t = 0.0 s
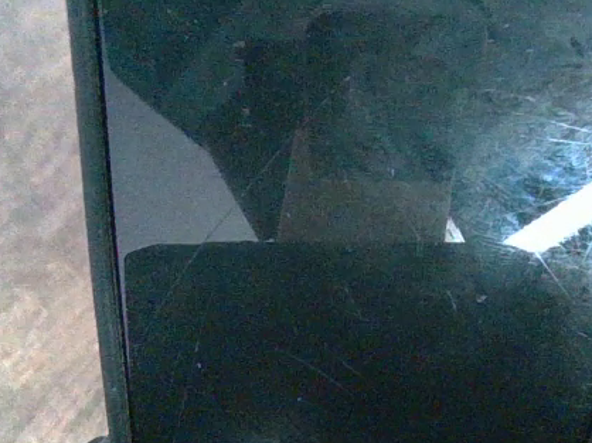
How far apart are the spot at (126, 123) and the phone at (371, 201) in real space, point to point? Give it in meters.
0.032 m

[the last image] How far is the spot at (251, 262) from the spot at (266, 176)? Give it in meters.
0.012 m

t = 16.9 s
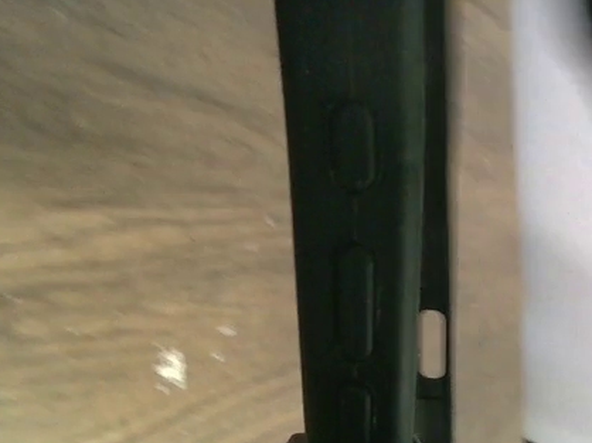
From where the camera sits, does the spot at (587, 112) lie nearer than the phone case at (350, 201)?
no

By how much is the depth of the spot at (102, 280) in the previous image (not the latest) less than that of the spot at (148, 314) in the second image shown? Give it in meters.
0.204 m

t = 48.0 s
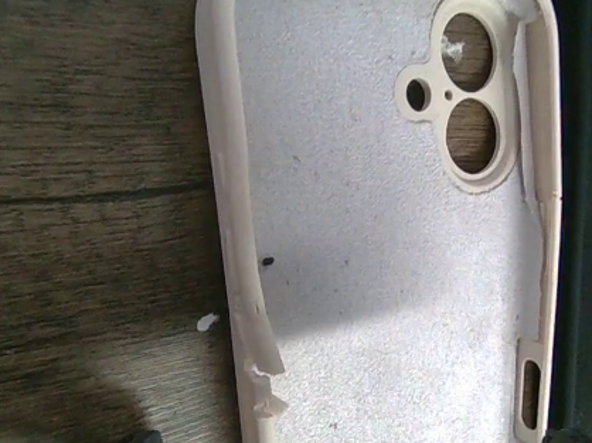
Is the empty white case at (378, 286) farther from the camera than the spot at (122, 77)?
yes

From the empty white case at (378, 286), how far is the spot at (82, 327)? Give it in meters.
0.055 m

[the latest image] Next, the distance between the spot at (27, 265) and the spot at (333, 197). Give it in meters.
0.052 m

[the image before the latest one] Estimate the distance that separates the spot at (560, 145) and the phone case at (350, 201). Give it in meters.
0.835 m

